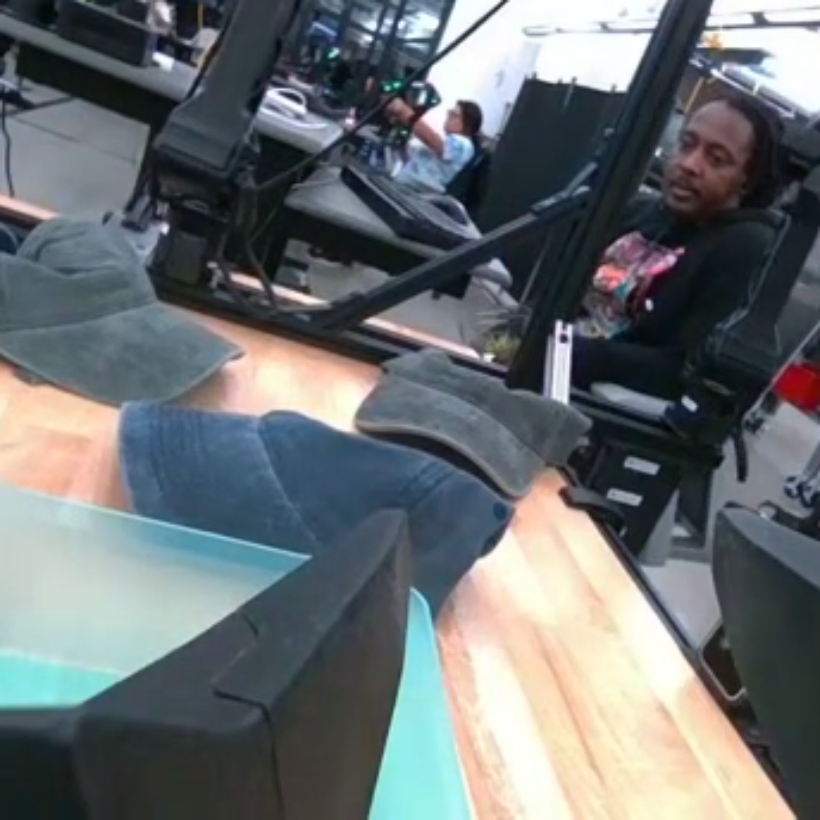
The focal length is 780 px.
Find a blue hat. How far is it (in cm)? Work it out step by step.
Position in the image: (275, 482)
Opposite edges: (121, 430), (488, 551)
Span in the image = √((488 - 121)² + (551 - 430)²) = 386 px
Physical span ≈ 20.1 cm
Distance = focal length × physical span / span in the image = 780 × 20.1 / 386 = 40.6 cm
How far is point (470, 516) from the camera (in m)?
0.407
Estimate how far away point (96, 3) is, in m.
1.067
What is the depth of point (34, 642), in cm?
29.9
